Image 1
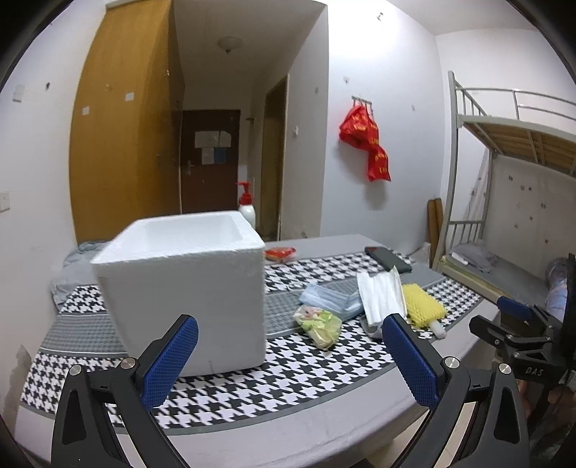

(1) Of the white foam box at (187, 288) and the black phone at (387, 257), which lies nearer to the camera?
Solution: the white foam box
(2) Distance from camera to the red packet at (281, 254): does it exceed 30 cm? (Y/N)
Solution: Y
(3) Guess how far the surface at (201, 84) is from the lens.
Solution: 283.5 cm
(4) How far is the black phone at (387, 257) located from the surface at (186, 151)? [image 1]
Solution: 375.6 cm
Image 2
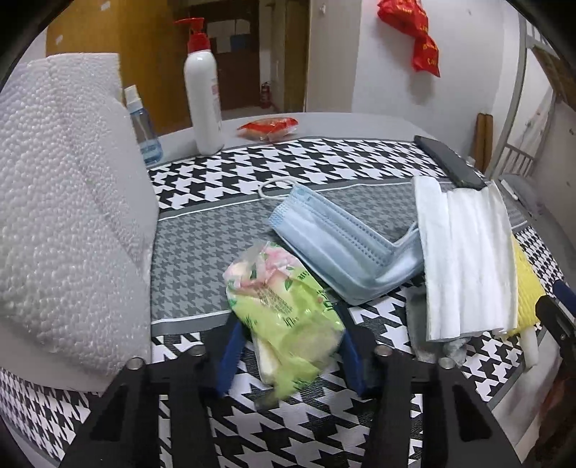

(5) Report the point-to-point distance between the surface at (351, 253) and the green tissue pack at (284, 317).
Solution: 5.3 cm
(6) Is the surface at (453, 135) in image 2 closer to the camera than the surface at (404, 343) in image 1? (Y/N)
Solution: N
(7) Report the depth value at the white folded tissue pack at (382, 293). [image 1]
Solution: 35.1 cm
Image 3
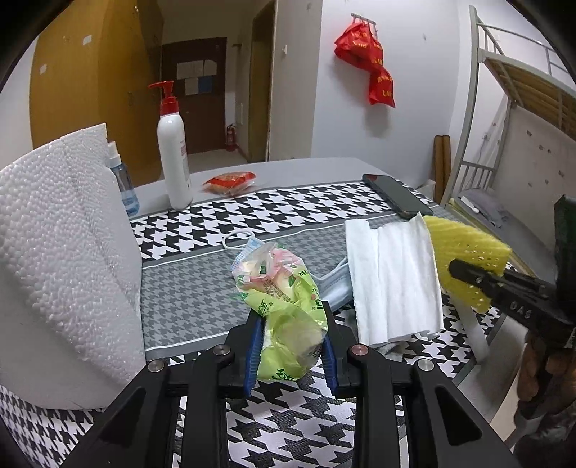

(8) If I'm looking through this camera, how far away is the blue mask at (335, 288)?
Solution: 17.1 cm
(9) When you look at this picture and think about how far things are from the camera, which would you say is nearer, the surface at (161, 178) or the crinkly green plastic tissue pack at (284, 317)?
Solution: the crinkly green plastic tissue pack at (284, 317)
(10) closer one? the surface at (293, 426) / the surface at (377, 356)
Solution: the surface at (377, 356)
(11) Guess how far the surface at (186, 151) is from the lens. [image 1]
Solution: 322.7 cm
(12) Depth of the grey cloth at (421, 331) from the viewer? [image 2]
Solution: 11.4 cm
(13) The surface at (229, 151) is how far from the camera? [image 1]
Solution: 351.5 cm
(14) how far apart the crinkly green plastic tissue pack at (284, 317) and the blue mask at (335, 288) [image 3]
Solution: 8.6 cm
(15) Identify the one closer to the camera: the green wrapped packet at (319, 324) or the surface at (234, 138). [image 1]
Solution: the green wrapped packet at (319, 324)
